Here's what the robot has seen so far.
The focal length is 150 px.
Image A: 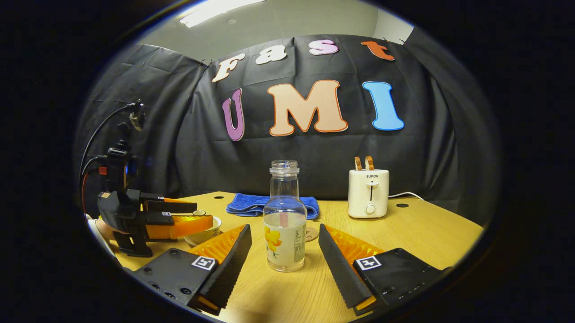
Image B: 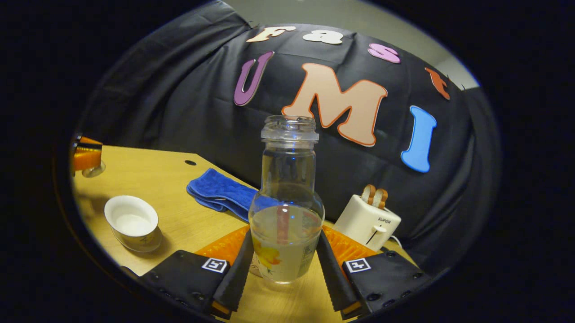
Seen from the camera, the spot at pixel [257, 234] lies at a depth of 93 mm.
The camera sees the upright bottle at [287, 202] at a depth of 92 mm.
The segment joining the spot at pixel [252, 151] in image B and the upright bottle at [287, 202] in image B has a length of 514 mm.
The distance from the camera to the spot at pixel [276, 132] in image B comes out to 88 mm.
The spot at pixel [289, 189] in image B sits 92 mm from the camera.
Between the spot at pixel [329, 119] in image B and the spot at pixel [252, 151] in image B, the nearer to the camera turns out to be the spot at pixel [329, 119] in image B.
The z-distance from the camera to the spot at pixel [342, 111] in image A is 582 mm.
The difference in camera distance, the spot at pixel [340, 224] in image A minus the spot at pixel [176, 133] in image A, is -449 mm.
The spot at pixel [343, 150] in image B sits 476 mm from the camera.
